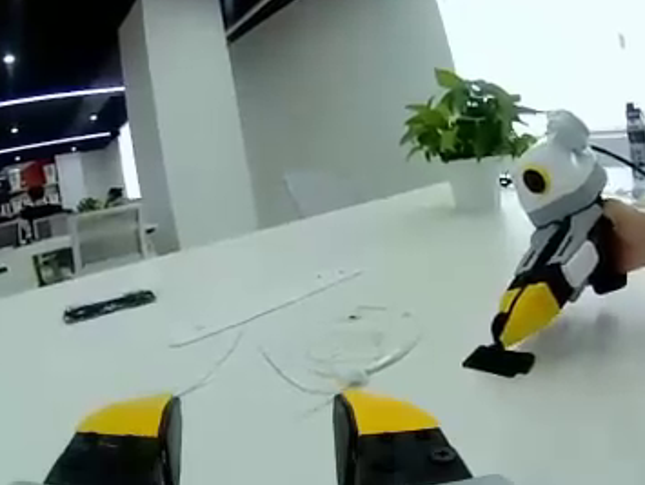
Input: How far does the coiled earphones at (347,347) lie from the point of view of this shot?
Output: approx. 1.1ft
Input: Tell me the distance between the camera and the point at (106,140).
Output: approx. 14.7ft
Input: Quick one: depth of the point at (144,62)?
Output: approx. 7.8ft
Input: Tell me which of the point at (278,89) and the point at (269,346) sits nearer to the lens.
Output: the point at (269,346)
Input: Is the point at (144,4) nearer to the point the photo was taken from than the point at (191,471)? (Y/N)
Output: N
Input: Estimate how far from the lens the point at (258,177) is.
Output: approx. 12.7ft
